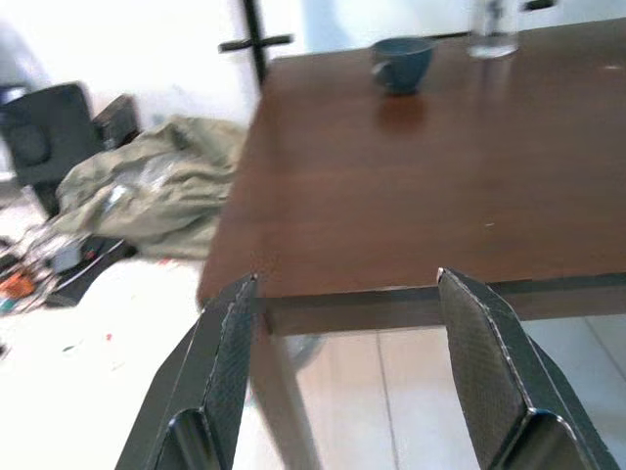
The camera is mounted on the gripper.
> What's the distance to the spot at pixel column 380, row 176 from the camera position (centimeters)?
44.6
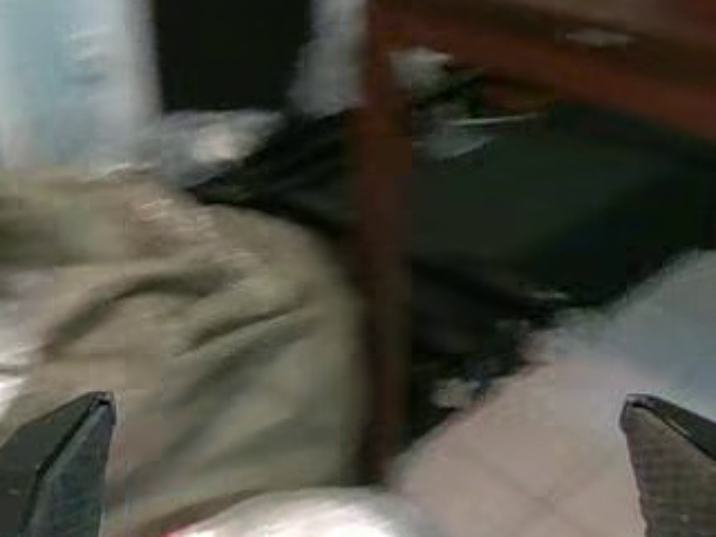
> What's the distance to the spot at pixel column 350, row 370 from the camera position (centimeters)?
91.3
